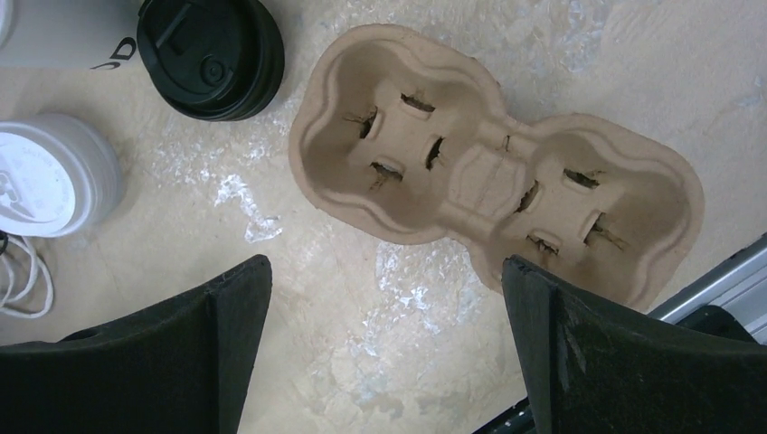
Are the gripper's fingertips right or left of the white cup @ <60, 33> from this viewpoint?
a. right b. left
a
To line up sideways with the white lid @ <38, 199>, should the gripper move to the left or to the right?
a. right b. left
b
In the image, is the white lid @ <38, 199> up or down from the white cup @ <60, 33>?
a. down b. up
a
